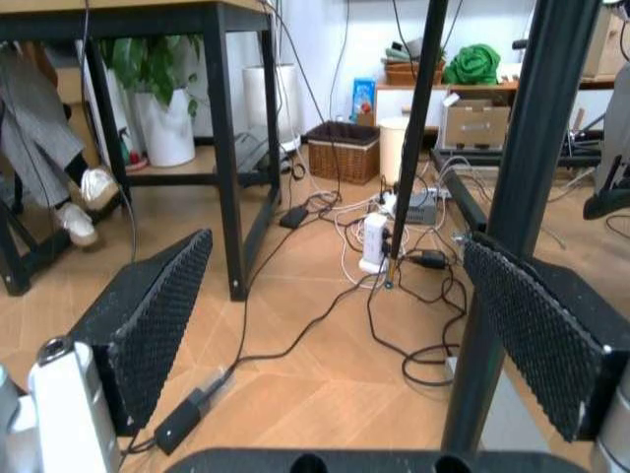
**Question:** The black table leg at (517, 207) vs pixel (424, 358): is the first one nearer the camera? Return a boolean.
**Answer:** true

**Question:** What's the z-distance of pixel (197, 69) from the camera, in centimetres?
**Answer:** 232.0 centimetres

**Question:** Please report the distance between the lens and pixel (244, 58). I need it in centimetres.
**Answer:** 249.2 centimetres

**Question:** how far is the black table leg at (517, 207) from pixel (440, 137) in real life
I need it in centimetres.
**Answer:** 195.4 centimetres

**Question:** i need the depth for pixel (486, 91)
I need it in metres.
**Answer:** 2.073 metres

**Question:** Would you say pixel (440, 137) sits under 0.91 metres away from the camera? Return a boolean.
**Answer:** false

